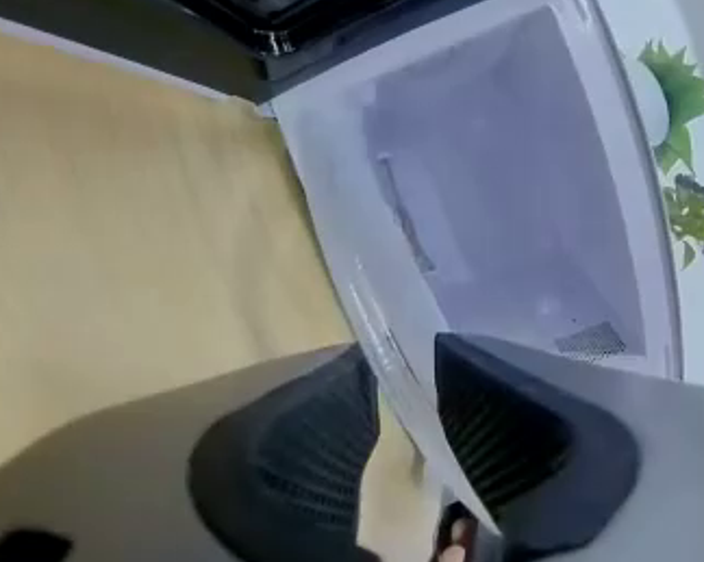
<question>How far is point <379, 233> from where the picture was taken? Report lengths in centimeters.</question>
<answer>Around 25.7 cm.</answer>
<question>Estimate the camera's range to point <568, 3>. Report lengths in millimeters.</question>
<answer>Around 128 mm.</answer>
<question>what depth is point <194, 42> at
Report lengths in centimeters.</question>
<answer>Around 11.6 cm.</answer>
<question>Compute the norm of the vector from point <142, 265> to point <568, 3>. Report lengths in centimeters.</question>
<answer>Around 28.3 cm.</answer>
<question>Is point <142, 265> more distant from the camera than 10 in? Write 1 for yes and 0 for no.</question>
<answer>0</answer>
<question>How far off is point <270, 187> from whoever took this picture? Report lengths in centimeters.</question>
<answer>Around 22.4 cm.</answer>
